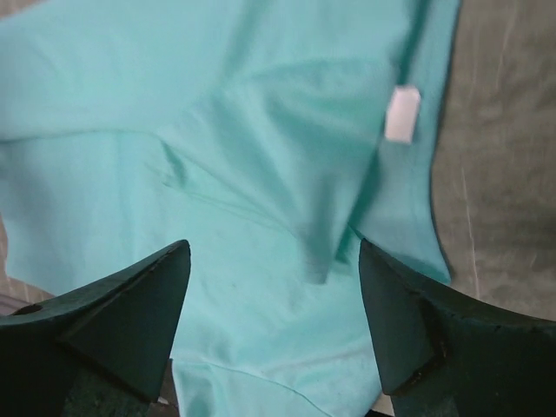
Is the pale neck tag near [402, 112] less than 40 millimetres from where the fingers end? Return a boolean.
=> False
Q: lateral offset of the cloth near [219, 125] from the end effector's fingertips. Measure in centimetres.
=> Left 4.2 centimetres.
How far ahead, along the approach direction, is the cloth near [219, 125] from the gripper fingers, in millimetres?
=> 117 millimetres.
